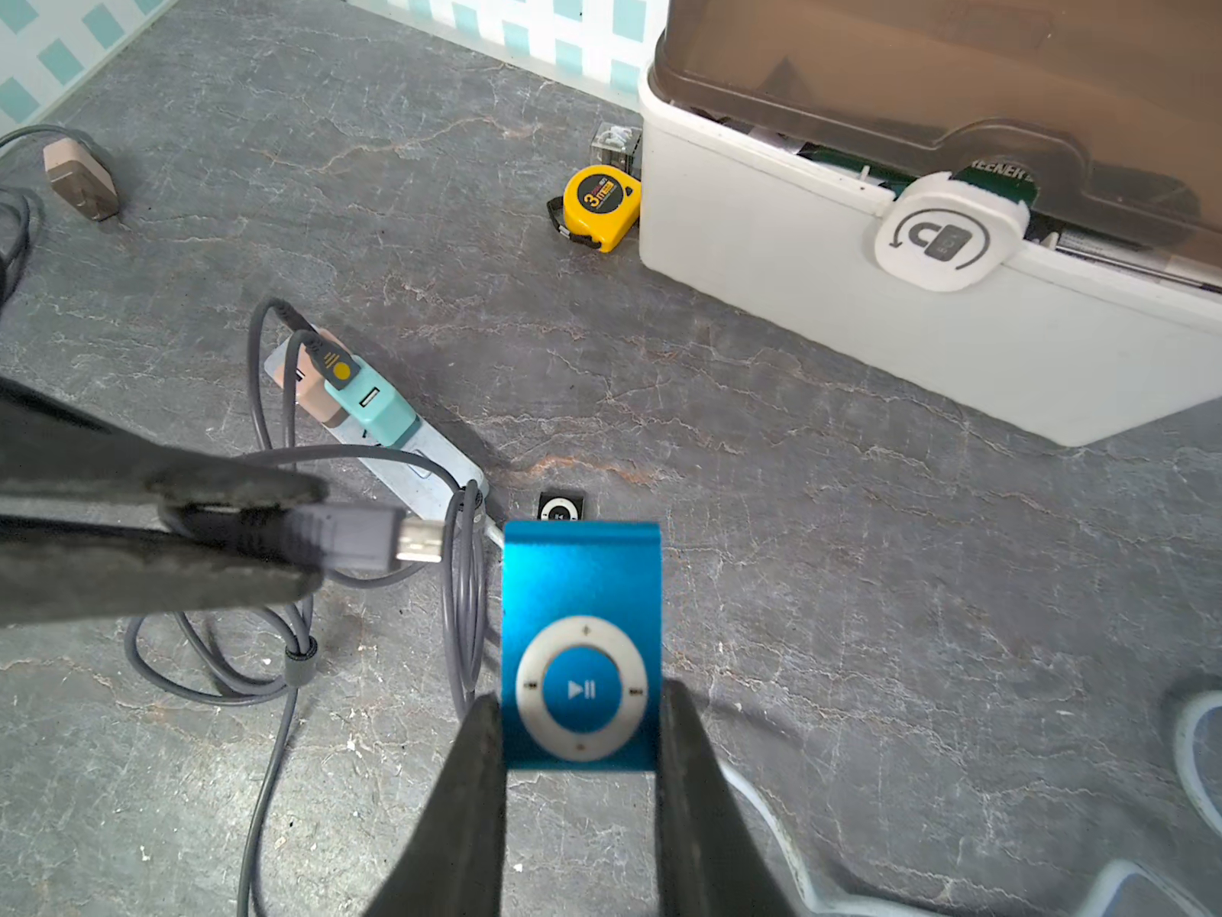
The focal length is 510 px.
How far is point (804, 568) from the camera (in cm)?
31.2
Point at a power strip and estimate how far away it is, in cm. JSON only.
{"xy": [413, 482], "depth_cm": 32.0}
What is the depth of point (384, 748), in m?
0.291
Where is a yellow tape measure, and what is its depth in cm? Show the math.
Location: (596, 205)
Endpoints: (569, 239), (625, 172)
Apparent size = sqrt((625 - 569)^2 + (239 - 172)^2) = 87 px
True size ≈ 6.2 cm
Depth = focal length * true size / apparent size = 510 * 6.2 / 87 = 36.3 cm
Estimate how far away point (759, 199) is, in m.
0.274
